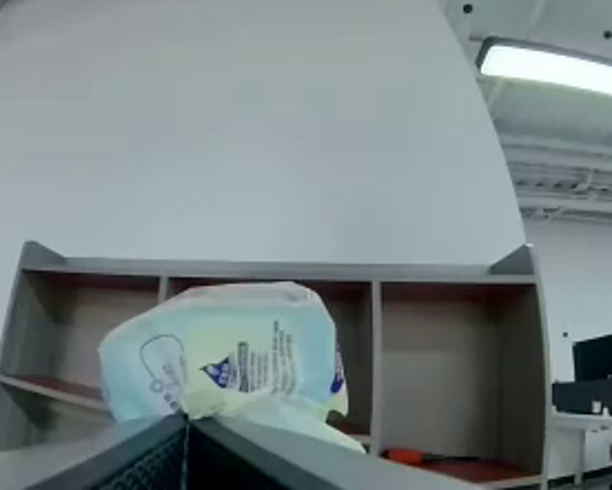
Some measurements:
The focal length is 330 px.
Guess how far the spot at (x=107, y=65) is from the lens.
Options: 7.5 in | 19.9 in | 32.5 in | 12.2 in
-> 32.5 in
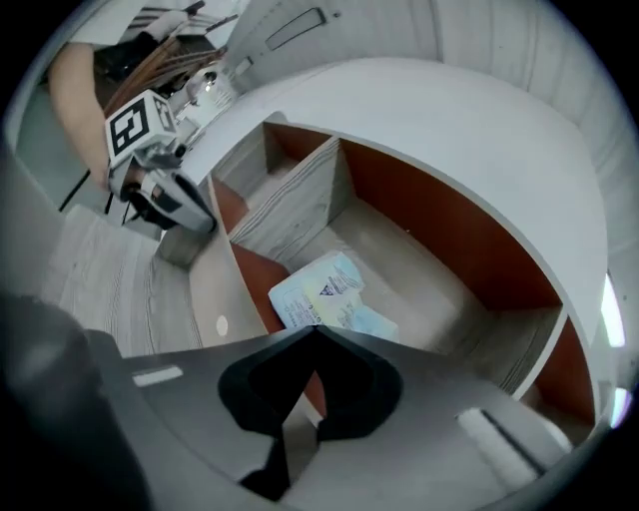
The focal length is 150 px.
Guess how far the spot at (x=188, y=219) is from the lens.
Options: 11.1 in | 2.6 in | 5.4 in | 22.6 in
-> 5.4 in
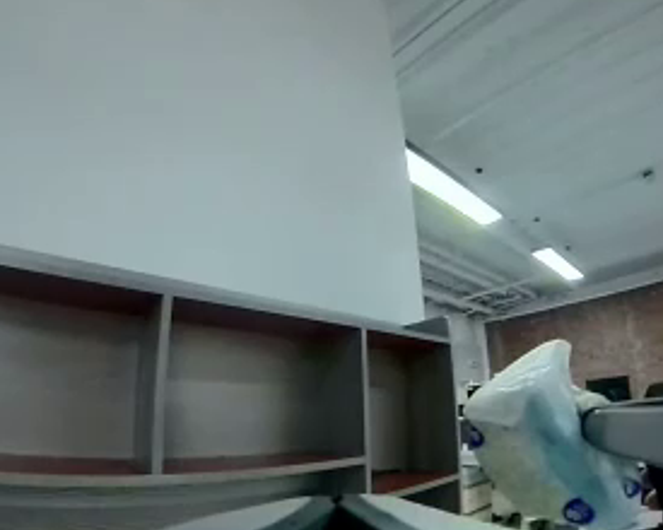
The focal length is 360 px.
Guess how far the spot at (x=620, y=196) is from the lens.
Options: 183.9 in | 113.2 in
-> 113.2 in
